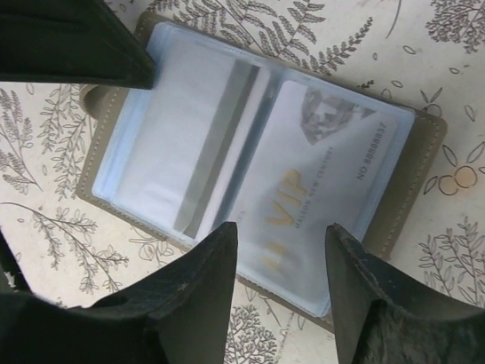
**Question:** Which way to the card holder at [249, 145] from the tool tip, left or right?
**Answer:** That's left.

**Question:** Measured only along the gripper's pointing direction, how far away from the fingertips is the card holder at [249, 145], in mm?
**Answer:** The card holder at [249, 145]: 46 mm.

